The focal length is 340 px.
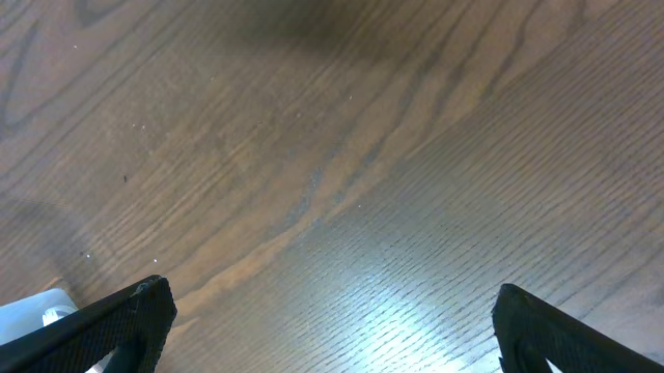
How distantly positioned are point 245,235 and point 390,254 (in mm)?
115

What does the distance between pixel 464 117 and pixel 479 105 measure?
0.51 inches

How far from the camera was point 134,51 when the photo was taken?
0.272 meters

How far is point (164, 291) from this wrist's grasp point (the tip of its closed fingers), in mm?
47

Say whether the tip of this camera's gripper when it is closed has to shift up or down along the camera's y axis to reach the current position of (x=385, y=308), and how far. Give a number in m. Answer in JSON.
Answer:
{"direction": "down", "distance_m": 0.059}

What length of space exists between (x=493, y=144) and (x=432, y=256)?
90 millimetres

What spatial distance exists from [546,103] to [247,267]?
248 millimetres

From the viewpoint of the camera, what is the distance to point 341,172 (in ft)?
0.823

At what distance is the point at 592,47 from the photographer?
0.701 feet

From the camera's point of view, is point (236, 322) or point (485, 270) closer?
point (485, 270)

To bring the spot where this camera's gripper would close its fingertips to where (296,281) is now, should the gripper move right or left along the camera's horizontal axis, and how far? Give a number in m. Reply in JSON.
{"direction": "left", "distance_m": 0.026}

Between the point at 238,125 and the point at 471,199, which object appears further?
the point at 238,125

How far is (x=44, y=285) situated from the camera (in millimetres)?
311

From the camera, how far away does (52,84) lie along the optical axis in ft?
0.947

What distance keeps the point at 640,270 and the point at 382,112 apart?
0.202 meters

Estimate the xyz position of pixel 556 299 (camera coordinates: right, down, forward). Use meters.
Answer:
(0.159, 0.080, 0.233)

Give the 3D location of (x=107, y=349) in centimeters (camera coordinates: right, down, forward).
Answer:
(-4.7, 3.5, 7.1)

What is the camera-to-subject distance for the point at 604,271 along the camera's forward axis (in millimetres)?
226

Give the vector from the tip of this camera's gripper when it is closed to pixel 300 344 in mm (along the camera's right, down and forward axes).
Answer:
(-23, 94, 175)

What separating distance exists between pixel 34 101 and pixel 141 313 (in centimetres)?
31.7

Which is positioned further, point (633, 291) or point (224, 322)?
point (224, 322)

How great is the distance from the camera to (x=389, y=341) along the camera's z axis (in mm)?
257

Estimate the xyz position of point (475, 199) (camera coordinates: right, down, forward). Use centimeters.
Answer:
(10.3, 1.0, 23.6)

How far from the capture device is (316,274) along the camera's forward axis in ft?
0.859

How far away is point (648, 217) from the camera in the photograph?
21.8 cm
